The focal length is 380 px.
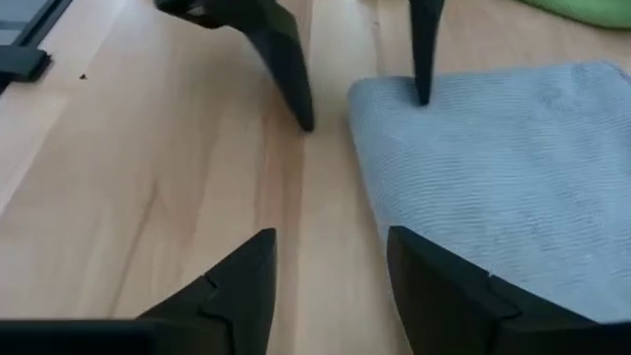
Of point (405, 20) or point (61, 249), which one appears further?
point (405, 20)

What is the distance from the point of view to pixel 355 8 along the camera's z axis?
0.888 ft

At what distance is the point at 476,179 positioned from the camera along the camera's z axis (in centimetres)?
17.1

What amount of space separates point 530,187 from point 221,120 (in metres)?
0.15

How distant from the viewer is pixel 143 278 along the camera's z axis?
0.15 metres

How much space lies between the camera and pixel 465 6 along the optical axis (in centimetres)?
27.3

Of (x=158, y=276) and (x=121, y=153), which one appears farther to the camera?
(x=121, y=153)

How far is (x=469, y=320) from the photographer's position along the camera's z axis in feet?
0.22

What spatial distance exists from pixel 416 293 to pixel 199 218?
0.11m

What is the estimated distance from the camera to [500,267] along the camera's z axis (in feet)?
0.49

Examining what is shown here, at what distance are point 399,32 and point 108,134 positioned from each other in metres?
0.19

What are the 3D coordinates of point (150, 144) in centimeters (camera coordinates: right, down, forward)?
(-8.6, -1.7, 19.3)

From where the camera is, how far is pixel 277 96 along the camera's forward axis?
0.22 m

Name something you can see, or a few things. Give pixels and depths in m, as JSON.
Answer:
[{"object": "towel", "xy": [526, 187], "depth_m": 0.172}]

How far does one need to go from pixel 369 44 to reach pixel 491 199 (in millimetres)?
130

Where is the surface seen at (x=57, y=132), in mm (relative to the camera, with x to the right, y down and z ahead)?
(-141, -25, 197)

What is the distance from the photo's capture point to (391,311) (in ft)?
0.48

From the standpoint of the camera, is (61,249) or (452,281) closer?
(452,281)
